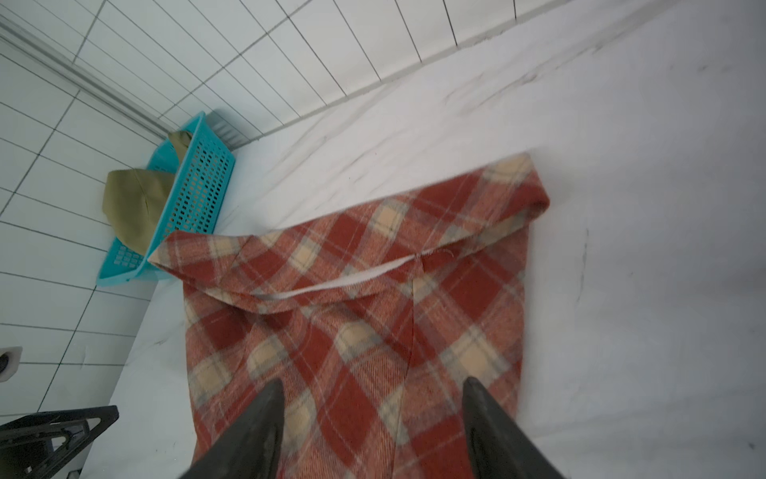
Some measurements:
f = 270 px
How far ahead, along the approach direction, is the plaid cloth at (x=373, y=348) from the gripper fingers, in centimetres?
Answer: 13.3 centimetres.
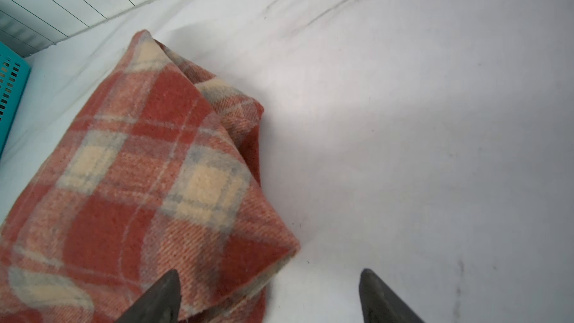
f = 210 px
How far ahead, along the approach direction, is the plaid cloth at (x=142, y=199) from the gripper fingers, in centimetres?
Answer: 4.7 centimetres.
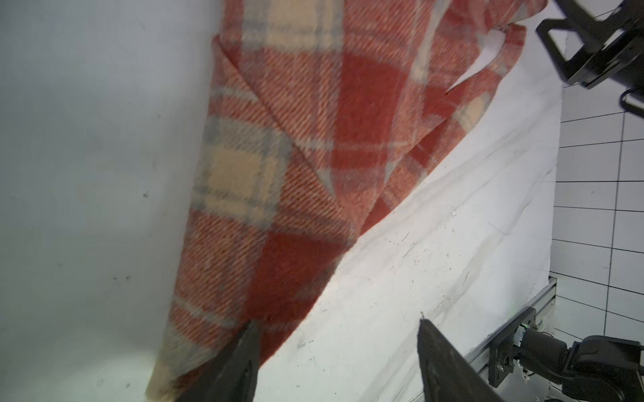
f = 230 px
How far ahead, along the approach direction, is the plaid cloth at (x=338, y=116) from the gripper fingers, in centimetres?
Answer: 4.9 centimetres.
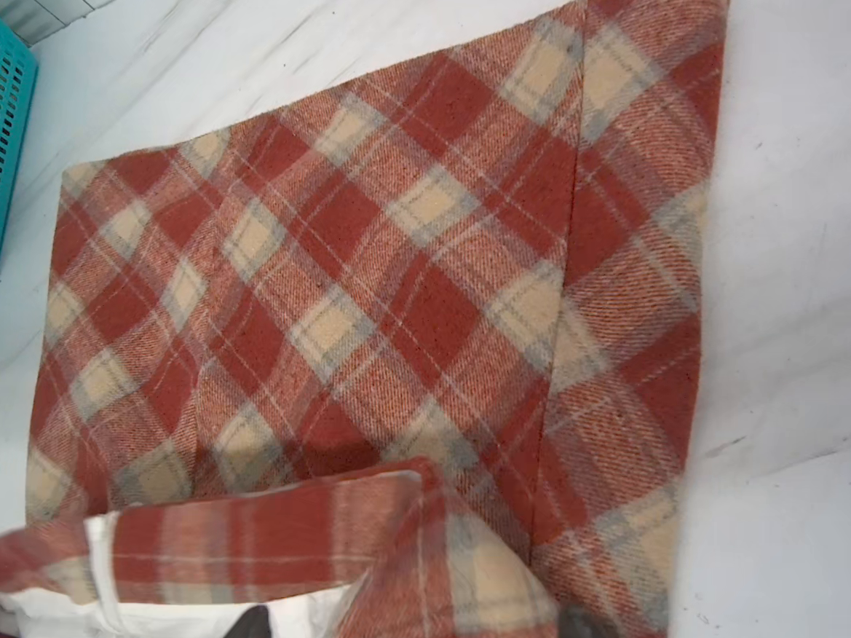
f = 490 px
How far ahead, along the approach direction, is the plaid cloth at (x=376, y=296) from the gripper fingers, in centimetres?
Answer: 20.3 centimetres.
